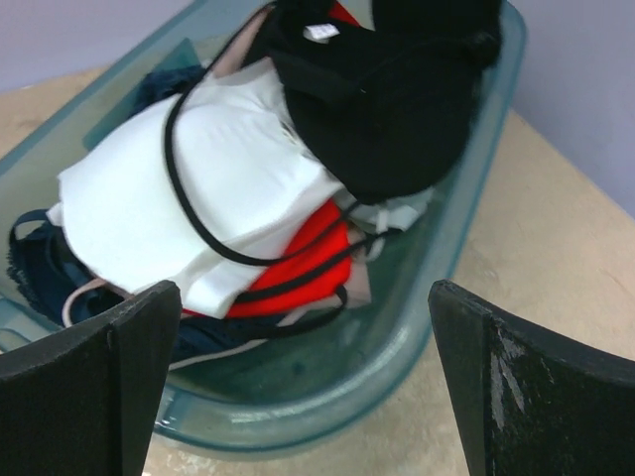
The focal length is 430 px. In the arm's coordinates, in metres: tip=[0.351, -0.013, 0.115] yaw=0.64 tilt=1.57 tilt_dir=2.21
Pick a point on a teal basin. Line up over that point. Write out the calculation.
Teal basin: at (346, 398)
Where the gripper would land: (326, 395)
Error right in the picture ≈ 0.013 m
Error up in the picture ≈ -0.030 m
Picture right, in the arm's axes = (cos(yaw), sin(yaw)) = (cos(0.64), sin(0.64)) = (0.802, 0.597)
Picture up, in the arm's axes = (-sin(yaw), cos(yaw)) = (-0.597, 0.802)
Move = error right × picture right + error up × picture up = 0.013 × (0.802, 0.597) + (-0.030) × (-0.597, 0.802) = (0.028, -0.016) m
New position = tip + move = (0.351, -0.013) + (0.028, -0.016) = (0.379, -0.029) m
Distance to move = √(0.028² + (-0.016)²) = 0.032 m
Lined up already (within 0.02 m)? 0.032 ≥ 0.02, so no
